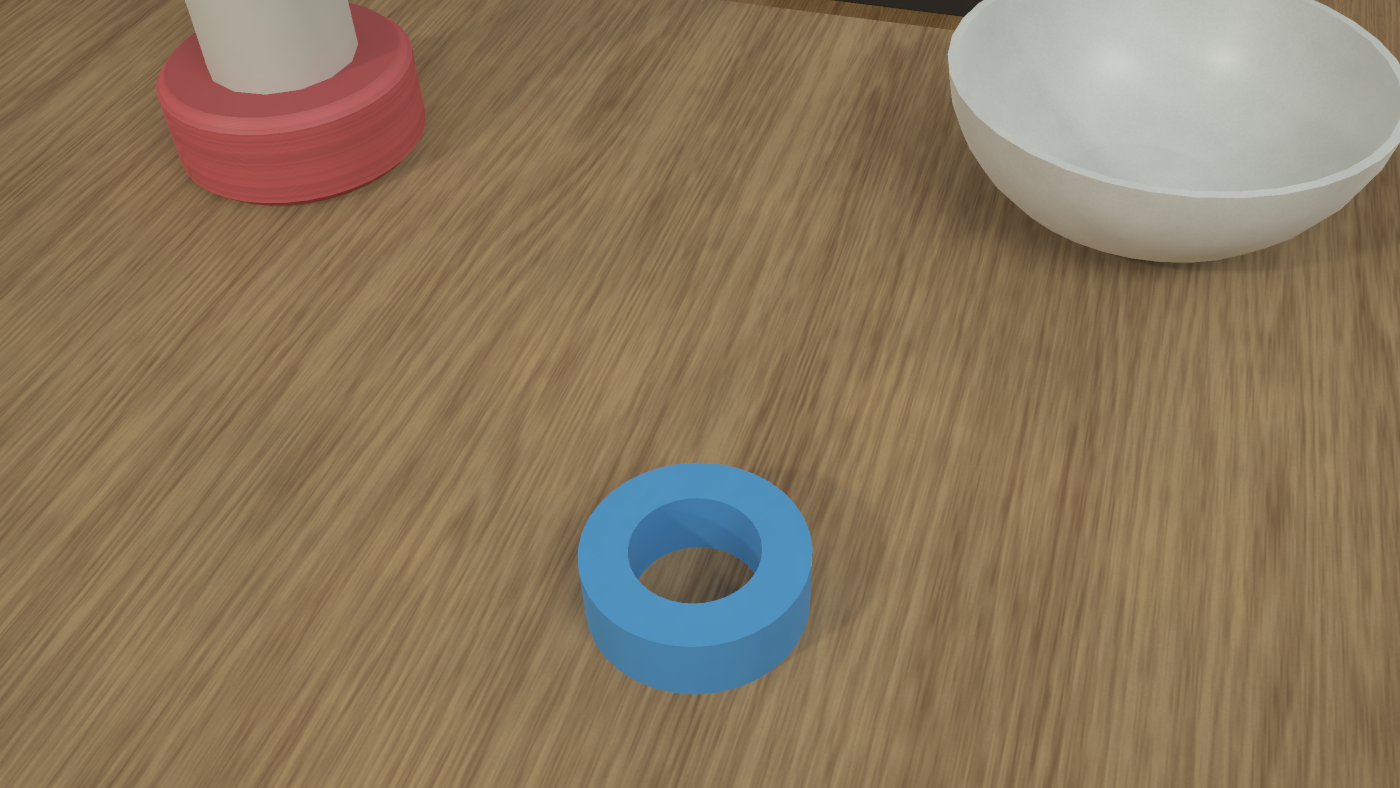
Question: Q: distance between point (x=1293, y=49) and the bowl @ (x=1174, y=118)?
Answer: about 4 cm

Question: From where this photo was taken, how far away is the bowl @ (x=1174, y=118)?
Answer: about 46 cm

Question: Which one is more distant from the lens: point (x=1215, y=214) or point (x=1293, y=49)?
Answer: point (x=1293, y=49)

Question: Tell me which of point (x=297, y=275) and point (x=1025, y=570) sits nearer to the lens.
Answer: point (x=1025, y=570)

